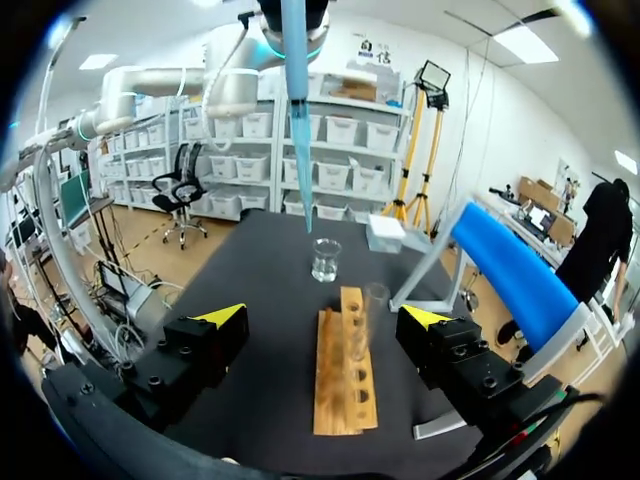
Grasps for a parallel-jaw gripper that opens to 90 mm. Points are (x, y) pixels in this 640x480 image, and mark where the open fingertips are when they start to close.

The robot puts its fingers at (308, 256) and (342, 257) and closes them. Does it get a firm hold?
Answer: Yes

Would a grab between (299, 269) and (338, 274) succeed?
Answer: No

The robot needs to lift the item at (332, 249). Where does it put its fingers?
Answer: [[308, 255], [343, 259]]

